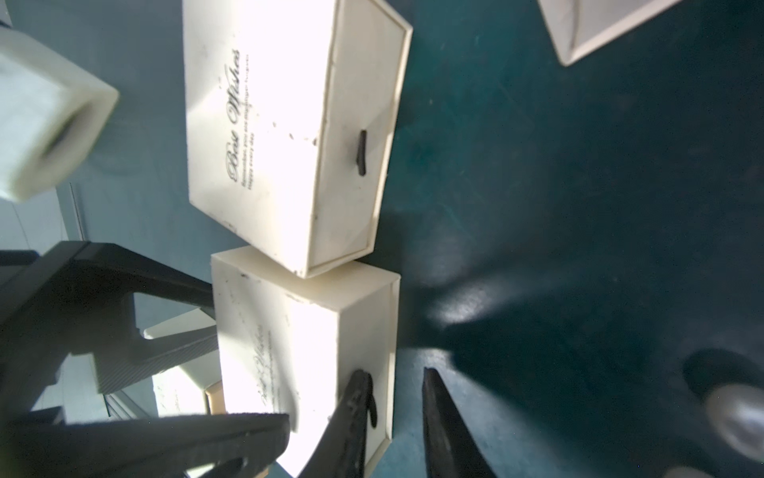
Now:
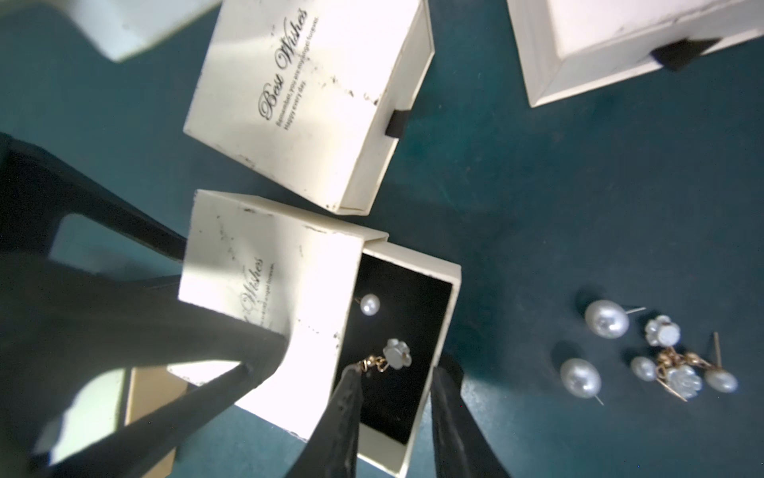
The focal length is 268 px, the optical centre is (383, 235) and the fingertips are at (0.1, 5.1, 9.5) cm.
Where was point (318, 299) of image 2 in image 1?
[309, 373]
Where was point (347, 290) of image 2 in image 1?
[331, 368]
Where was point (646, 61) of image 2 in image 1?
out of view
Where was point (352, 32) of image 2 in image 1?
[280, 57]
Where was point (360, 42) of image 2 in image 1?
[290, 67]
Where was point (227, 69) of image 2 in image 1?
[200, 136]
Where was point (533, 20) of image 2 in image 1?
out of view
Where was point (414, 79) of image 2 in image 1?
[387, 78]
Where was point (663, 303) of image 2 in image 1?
out of view
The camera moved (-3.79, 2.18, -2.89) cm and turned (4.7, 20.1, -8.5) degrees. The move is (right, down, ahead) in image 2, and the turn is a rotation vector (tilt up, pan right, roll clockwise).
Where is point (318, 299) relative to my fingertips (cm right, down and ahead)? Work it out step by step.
In image 1: (309, 373)
Lens distortion: small
With the camera's turn undone = (309, 373) rotated by (-4.7, -20.1, 8.5) degrees = (155, 411)
Shift in x = 155 - 318 = -163 px
Pixels from centre = 155 - 383 = -228 px
Depth = (focal length * move right - pixels from centre * move ahead) / shift = (268 * (-3.79) - (-228) * (-2.89)) / (-163) = (-1015.72 - 658.92) / (-163) = -1674.64 / (-163) = 10.3 cm
Right of the camera: about -2.5 cm
Down from the camera: about 2.3 cm
From the fingertips = (right, down, depth) - fingertips = (-2.5, 2.3, 10.3) - (0.1, 5.1, 9.5) = (-2.6, -2.8, 0.8) cm
Between the fingers? no
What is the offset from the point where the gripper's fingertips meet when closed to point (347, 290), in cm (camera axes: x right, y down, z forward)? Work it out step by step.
In image 1: (331, 368)
Lens distortion: small
With the camera's turn undone = (331, 368) rotated by (-4.7, -20.1, 8.5) degrees = (189, 403)
Shift in x = 189 - 347 = -158 px
Pixels from centre = 189 - 383 = -194 px
Depth = (focal length * move right - pixels from centre * move ahead) / shift = (268 * (-3.79) - (-194) * (-2.89)) / (-158) = (-1015.72 - 560.66) / (-158) = -1576.38 / (-158) = 10.0 cm
Right of the camera: about -1.3 cm
Down from the camera: about 1.9 cm
From the fingertips = (right, down, depth) - fingertips = (-1.3, 1.9, 10.0) - (0.1, 5.1, 9.5) = (-1.4, -3.2, 0.5) cm
Between the fingers? no
